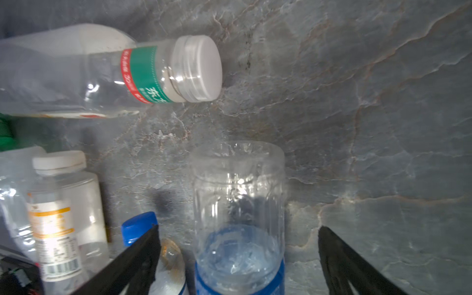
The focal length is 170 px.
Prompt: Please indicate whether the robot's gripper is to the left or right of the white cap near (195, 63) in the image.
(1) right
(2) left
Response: 1

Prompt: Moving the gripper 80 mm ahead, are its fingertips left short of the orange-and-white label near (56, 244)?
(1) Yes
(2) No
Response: 2

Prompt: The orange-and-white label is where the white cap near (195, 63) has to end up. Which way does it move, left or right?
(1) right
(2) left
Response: 2

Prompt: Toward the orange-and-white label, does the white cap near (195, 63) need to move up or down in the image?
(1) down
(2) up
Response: 1

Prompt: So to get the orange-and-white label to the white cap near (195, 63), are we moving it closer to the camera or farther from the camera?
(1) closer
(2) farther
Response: 1

